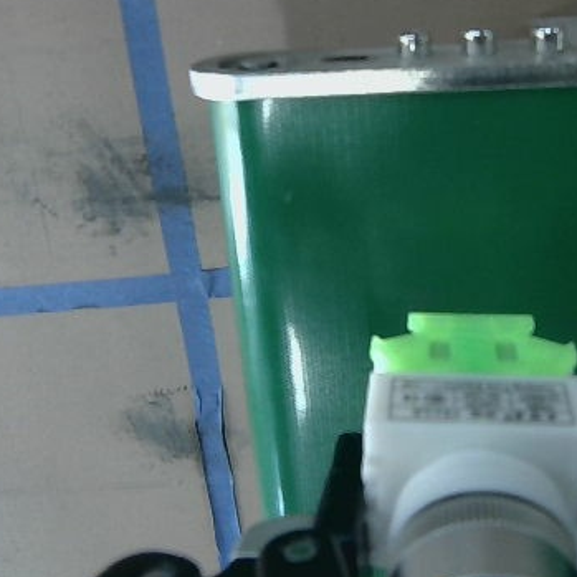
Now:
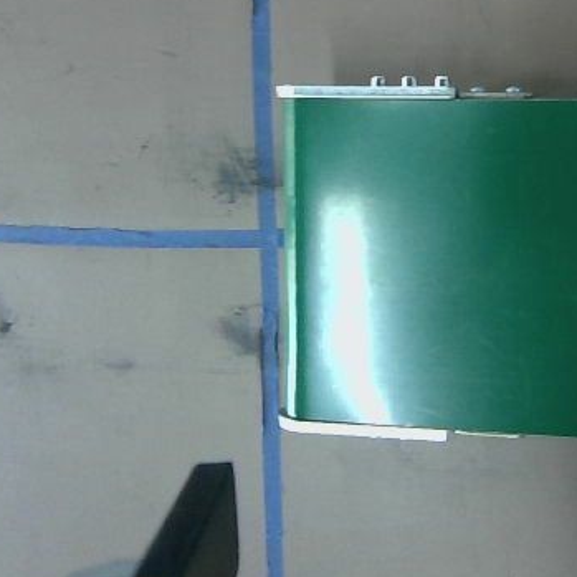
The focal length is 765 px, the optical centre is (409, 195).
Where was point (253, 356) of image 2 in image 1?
[189, 459]
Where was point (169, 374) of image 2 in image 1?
[53, 497]
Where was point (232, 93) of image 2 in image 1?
[82, 38]
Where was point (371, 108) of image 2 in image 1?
[402, 112]
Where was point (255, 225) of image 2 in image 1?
[163, 267]
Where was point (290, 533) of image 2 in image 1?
out of view
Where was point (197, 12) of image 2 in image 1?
out of view
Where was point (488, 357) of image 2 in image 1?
out of view
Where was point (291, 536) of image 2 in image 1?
out of view
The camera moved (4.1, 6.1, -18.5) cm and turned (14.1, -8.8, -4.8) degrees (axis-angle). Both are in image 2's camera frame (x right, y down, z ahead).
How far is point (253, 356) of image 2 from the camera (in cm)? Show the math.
Match in image 1: (189, 459)
Lens distortion: small
Without the rotation = (189, 459) rotated by (-14.1, 8.8, 4.8) degrees = (262, 662)
Shift in y = 662 - 356 = 306 px
Pixels from centre = 662 - 195 = 467 px
Depth = (focal length * move down - pixels from centre * move ahead) / shift = (765 * 6.1 - 467 * (-18.5)) / 306 = (4666.5 - (-8639.5)) / 306 = 13306 / 306 = 43.5 cm
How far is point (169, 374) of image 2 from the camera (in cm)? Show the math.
Match in image 1: (53, 497)
Lens distortion: small
Without the rotation = (53, 497) rotated by (-14.1, 8.8, 4.8) degrees = (118, 684)
Shift in y = 684 - 374 = 310 px
Pixels from centre = 684 - 195 = 489 px
Depth = (focal length * move down - pixels from centre * move ahead) / shift = (765 * 6.1 - 489 * (-18.5)) / 310 = (4666.5 - (-9046.5)) / 310 = 13713 / 310 = 44.2 cm
